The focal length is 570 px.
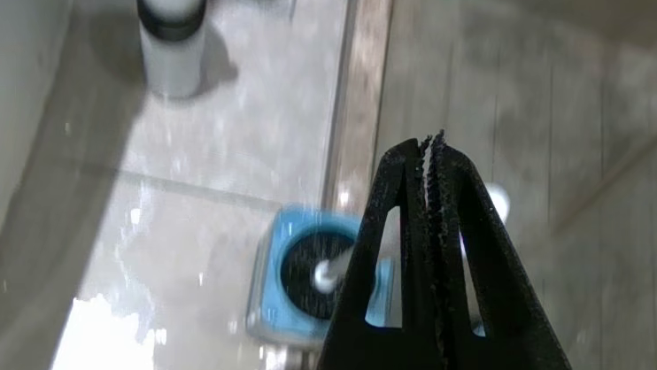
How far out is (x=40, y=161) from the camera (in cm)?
57.4

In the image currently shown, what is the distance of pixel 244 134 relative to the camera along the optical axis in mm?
641

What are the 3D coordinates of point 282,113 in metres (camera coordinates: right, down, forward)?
(-0.055, -0.080, 0.662)

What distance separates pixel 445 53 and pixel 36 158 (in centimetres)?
46.9

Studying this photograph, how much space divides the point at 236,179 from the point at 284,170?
0.179 ft

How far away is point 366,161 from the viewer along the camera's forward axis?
621 mm

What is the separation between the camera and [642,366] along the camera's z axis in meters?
0.671

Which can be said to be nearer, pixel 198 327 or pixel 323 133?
pixel 198 327

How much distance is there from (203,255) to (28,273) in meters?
0.158

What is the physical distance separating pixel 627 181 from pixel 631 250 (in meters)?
0.093

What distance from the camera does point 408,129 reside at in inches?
26.28

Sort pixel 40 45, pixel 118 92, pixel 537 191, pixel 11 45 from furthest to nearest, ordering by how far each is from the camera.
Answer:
pixel 537 191
pixel 118 92
pixel 40 45
pixel 11 45

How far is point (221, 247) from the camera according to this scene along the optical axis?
60.2 cm

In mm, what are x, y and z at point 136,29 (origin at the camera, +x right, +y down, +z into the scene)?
(-210, -168, 637)

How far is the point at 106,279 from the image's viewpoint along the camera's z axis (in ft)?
1.846

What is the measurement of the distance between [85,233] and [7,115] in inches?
5.14

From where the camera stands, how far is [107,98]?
607 mm

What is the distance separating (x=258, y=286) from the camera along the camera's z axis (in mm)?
498

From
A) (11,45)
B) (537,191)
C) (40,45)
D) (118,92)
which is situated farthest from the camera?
(537,191)

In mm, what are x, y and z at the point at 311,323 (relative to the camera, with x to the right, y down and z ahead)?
(-15, 108, 444)

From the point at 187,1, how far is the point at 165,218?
23.1cm

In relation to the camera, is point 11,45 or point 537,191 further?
point 537,191

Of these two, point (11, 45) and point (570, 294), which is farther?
point (570, 294)
